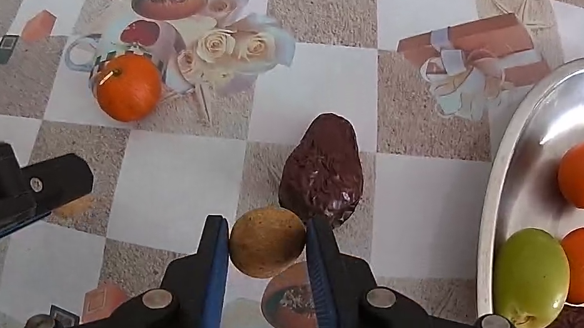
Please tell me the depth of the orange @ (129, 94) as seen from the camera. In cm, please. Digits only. 18.5
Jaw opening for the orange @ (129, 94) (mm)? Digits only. 36
